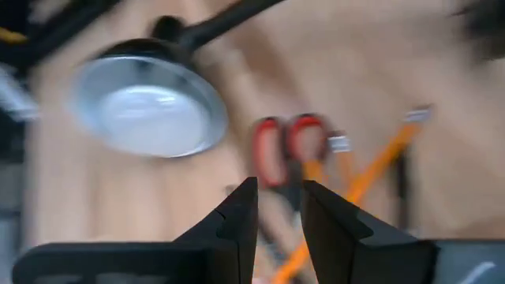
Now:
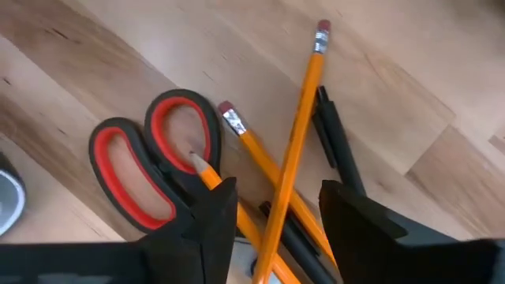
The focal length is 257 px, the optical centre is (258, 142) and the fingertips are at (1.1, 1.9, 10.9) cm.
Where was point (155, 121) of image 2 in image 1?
[295, 125]
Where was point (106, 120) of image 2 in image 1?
[268, 116]
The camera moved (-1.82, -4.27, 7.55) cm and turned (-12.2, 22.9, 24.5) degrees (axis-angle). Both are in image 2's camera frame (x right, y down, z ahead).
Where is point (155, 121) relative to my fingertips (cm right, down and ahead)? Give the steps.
Same point in image 1: (295, 125)
Lens distortion: small
Without the rotation = (295, 125) rotated by (12.2, -22.9, -24.5) degrees = (169, 76)
Disparity in y = 76 - 121 = -45 px
Pixels from centre = 76 - 142 = -66 px
Depth = (focal length * move down - pixels from centre * move ahead) / disparity = (257 * (-4.27) - (-66) * 7.55) / (-45) = (-1097.39 - (-498.3)) / (-45) = -599.09 / (-45) = 13.3 cm
Right of the camera = (x - centre x) * depth / focal length = (155 - 258) * 13.3 / 257 = -5.3 cm
Down from the camera = (y - centre y) * depth / focal length = (121 - 142) * 13.3 / 257 = -1.1 cm
From the fingertips = (right, down, depth) - fingertips = (-5.3, -1.1, 13.3) - (1.1, 1.9, 10.9) = (-6.4, -3.0, 2.4) cm
Would the fingertips close on that exact spot? no
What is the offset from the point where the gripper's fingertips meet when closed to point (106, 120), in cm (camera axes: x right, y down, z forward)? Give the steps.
Same point in image 1: (268, 116)
Lens distortion: small
Without the rotation = (268, 116) rotated by (12.2, -22.9, -24.5) degrees = (135, 77)
Disparity in y = 77 - 120 = -43 px
Pixels from centre = 77 - 142 = -65 px
Depth = (focal length * move down - pixels from centre * move ahead) / disparity = (257 * (-4.27) - (-65) * 7.55) / (-43) = (-1097.39 - (-490.75)) / (-43) = -606.64 / (-43) = 14.1 cm
Right of the camera = (x - centre x) * depth / focal length = (106 - 258) * 14.1 / 257 = -8.3 cm
Down from the camera = (y - centre y) * depth / focal length = (120 - 142) * 14.1 / 257 = -1.2 cm
From the fingertips = (right, down, depth) - fingertips = (-8.3, -1.2, 14.1) - (1.1, 1.9, 10.9) = (-9.4, -3.1, 3.2) cm
Would the fingertips close on that exact spot? no
